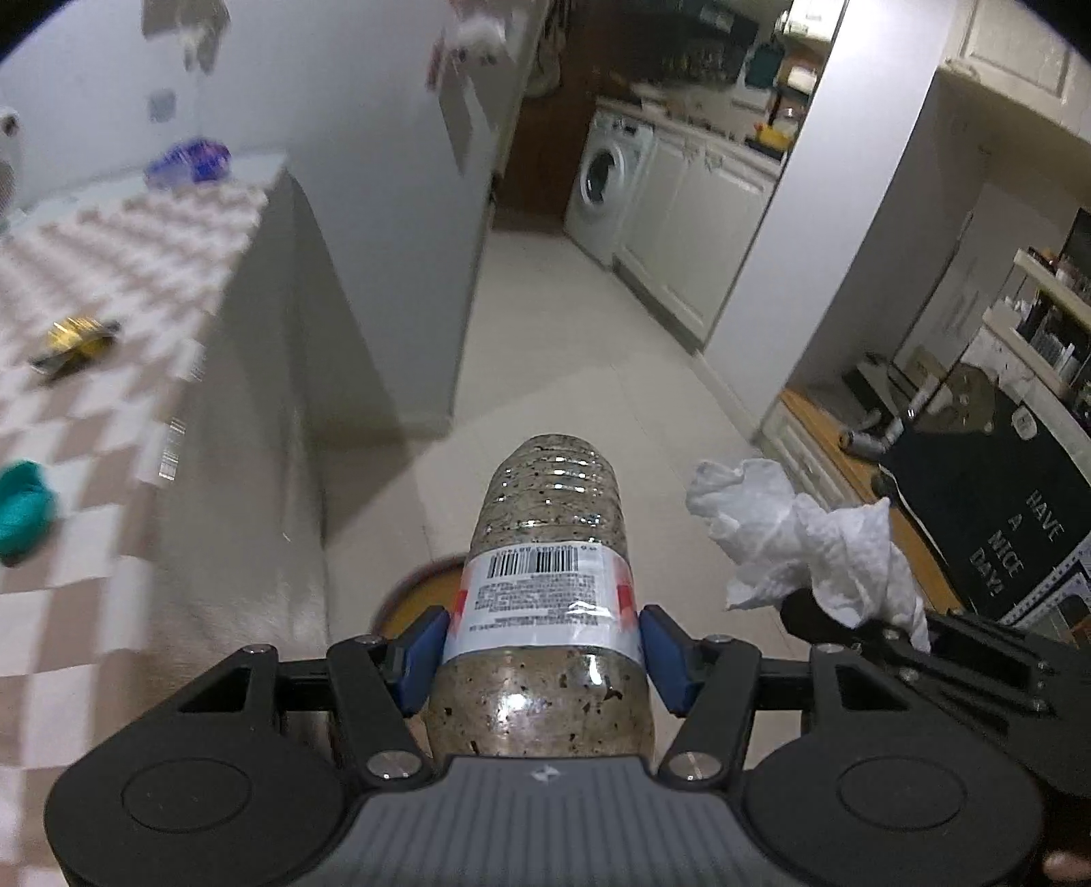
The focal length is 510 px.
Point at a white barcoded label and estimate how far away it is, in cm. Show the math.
Location: (570, 592)
Opposite edges: (456, 601), (634, 603)
Span in pixels = √((634 - 456)² + (603 - 601)²) = 178 px
Real span ≈ 4.8 cm
Distance from the camera = focal length · real span / span in pixels = 510 · 4.8 / 178 = 13.8 cm
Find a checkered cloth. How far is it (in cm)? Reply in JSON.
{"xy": [149, 263], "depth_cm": 32.0}
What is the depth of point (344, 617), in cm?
96.2
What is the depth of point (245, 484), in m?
0.40
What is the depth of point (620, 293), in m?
2.37
